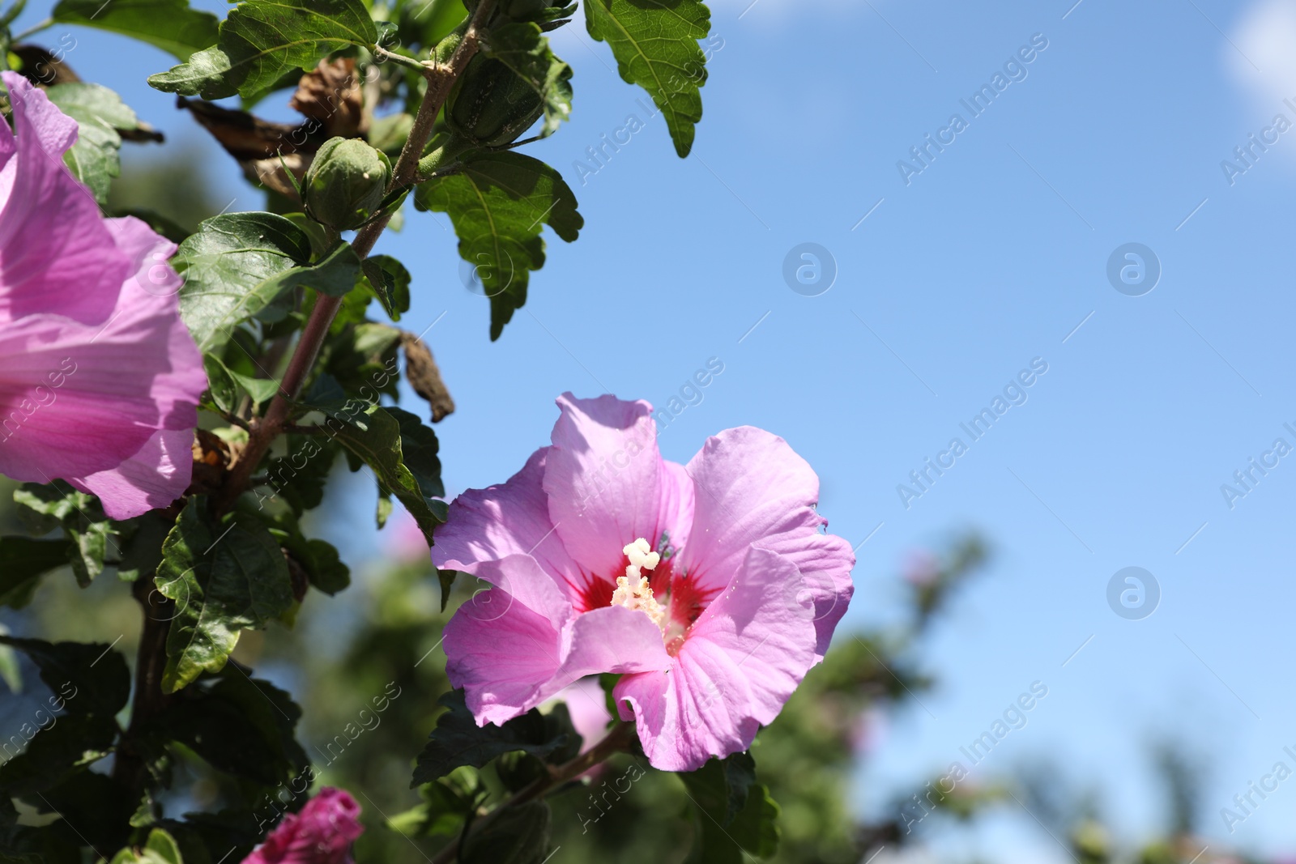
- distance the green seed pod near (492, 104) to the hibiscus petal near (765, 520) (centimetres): 10
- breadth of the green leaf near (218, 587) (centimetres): 3
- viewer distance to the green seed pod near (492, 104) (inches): 11
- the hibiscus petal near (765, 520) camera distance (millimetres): 315
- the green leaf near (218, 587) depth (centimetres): 30
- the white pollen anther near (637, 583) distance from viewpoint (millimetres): 332
